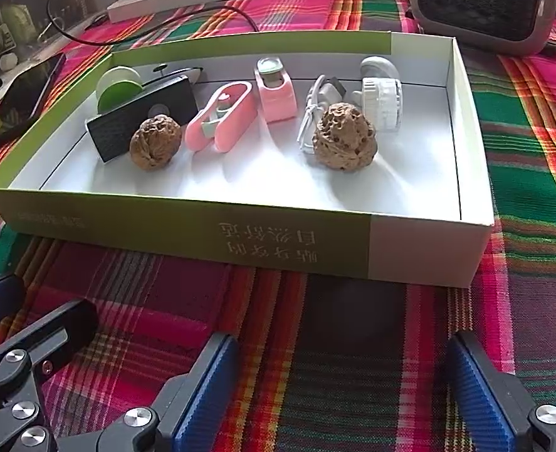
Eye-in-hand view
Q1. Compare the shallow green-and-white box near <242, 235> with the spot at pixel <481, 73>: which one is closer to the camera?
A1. That would be the shallow green-and-white box near <242, 235>.

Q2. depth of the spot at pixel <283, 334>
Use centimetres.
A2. 13.0 centimetres from the camera.

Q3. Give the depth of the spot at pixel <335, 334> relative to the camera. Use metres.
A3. Roughly 0.127 metres.

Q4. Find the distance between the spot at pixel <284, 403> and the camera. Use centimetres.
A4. Roughly 11.4 centimetres.

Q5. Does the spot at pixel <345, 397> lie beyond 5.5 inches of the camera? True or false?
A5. False

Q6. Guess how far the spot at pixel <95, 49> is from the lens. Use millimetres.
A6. The spot at pixel <95, 49> sits about 391 millimetres away.

